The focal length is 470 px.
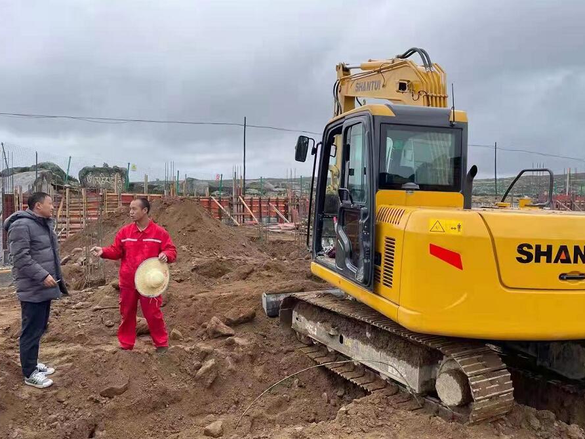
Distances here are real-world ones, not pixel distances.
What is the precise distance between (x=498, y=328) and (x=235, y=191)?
20.0 meters

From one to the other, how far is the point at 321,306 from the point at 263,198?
1949 cm

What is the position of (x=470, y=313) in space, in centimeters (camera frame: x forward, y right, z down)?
(332, 124, 66)

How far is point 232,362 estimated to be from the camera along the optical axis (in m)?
5.29

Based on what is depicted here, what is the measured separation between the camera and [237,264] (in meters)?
9.68

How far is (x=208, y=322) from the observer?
20.4 ft

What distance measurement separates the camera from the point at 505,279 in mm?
3303

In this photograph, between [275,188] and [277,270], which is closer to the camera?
[277,270]

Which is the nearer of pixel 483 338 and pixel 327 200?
pixel 483 338

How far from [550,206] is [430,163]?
170cm

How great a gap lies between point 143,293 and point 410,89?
3.69 metres

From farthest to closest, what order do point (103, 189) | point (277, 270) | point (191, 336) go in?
point (103, 189)
point (277, 270)
point (191, 336)

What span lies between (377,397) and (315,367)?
944 mm

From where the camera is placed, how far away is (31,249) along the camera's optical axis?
14.9 ft

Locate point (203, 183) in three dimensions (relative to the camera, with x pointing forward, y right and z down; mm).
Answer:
(33850, -6346, -2575)

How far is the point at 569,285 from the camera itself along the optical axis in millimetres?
3326

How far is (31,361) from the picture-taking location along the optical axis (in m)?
4.60

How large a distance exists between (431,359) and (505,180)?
1934 inches

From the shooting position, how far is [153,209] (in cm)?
1301

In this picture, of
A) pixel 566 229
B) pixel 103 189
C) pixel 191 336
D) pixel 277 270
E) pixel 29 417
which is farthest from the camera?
pixel 103 189

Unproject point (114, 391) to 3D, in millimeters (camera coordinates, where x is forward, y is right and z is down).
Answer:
(4559, -1715, 1655)

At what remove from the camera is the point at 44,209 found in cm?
465

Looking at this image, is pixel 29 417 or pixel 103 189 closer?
pixel 29 417
